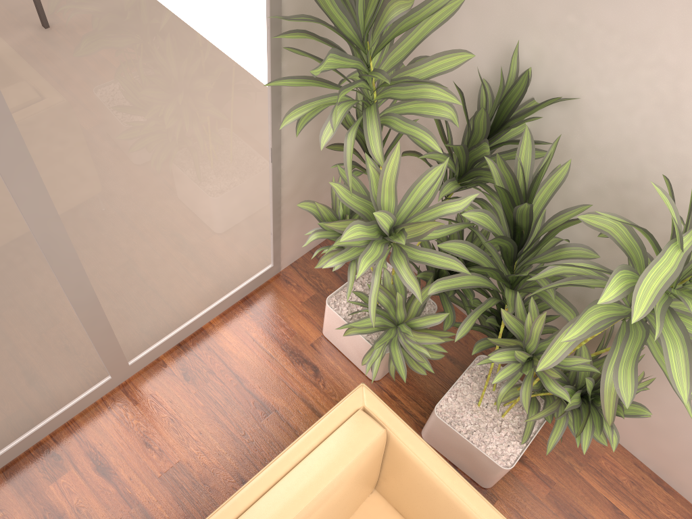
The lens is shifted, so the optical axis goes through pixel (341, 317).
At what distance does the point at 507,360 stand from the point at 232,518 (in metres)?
1.00

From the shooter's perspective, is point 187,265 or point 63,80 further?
point 187,265

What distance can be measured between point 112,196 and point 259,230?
946 millimetres

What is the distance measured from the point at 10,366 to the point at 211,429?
948 millimetres

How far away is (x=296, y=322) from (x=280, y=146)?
101cm

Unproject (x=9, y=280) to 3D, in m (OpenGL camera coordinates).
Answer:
(-1.12, 0.12, -2.01)

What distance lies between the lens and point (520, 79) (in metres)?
2.06

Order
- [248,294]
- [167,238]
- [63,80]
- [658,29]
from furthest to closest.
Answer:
[248,294] → [167,238] → [658,29] → [63,80]

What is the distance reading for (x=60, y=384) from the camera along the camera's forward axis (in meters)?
2.61

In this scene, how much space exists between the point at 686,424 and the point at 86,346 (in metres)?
2.65

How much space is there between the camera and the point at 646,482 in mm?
2952

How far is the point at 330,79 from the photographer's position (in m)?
2.57

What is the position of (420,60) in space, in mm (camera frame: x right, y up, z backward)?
(239, 776, -1802)

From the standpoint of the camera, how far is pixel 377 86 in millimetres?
1987

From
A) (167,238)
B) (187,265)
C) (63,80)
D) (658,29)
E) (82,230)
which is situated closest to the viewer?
(63,80)

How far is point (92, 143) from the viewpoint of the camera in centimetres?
188

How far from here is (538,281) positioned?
201 centimetres

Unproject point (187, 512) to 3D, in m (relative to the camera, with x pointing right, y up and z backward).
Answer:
(-0.69, -0.88, -2.68)

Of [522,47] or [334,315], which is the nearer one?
[522,47]

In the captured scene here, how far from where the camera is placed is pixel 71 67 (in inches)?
65.5

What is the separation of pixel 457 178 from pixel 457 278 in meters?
0.43

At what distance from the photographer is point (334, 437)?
6.80 ft

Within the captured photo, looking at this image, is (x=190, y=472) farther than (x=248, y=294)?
No
